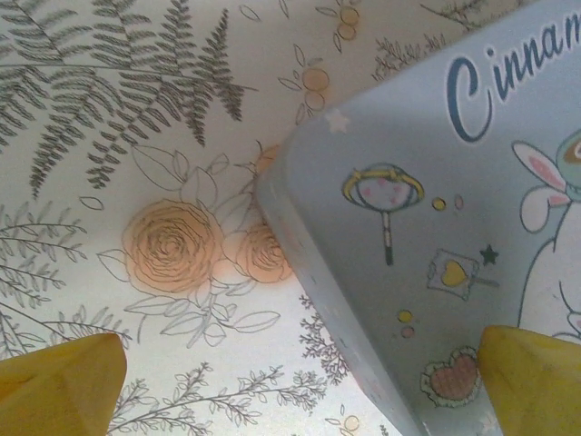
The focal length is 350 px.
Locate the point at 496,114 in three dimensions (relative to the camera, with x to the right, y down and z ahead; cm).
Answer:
(5.7, -2.9, 9.8)

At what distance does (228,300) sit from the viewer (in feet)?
0.505

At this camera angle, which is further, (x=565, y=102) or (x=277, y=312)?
(x=277, y=312)

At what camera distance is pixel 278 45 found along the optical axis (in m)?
0.161

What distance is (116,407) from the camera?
0.142 m

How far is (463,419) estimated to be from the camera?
0.095 m

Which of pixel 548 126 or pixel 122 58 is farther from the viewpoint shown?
pixel 122 58

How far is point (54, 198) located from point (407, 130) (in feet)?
0.438

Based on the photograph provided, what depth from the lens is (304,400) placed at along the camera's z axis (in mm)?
161

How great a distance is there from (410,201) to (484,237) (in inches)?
0.98

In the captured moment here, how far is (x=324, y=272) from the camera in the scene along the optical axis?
93 millimetres

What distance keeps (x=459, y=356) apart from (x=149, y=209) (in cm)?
12.4

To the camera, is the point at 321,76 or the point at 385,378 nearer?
the point at 385,378

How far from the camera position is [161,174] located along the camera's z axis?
14.8 centimetres

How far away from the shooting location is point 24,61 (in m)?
0.137

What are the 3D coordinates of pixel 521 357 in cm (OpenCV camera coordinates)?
(5.0, 3.0, 7.7)

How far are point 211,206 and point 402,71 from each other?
94mm
